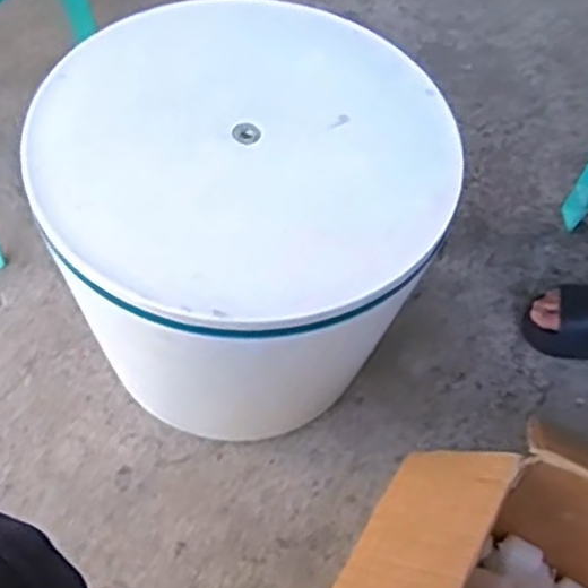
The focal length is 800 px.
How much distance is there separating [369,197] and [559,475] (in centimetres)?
36.1

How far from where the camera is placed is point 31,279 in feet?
4.120

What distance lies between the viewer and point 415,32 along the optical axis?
169.6cm

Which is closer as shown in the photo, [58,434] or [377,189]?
[377,189]

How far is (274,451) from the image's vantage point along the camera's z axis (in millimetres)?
1131

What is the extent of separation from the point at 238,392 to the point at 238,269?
353mm

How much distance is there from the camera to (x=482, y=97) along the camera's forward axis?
1.607m

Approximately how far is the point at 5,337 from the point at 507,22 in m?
1.278

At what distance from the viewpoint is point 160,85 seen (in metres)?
0.915

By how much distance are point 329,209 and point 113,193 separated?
0.229 m

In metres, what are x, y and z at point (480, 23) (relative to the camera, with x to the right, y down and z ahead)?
(0.416, -0.607, 1.767)

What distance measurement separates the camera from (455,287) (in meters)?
1.314

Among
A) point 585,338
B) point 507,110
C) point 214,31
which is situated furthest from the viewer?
point 507,110

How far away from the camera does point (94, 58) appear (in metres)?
0.926

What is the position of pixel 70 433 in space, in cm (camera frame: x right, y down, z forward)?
(-31.2, 19.4, 112.3)

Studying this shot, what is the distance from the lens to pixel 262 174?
87.7cm

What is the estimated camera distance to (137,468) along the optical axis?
3.626ft

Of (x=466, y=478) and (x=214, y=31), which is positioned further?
(x=214, y=31)

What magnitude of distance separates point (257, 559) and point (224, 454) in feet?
0.487

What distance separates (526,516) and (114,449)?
0.546 metres

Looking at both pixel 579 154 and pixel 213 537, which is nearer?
pixel 213 537

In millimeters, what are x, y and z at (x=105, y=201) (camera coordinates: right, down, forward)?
(-194, -95, 818)

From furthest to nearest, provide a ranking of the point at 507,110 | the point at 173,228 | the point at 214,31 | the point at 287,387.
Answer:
the point at 507,110 → the point at 287,387 → the point at 214,31 → the point at 173,228
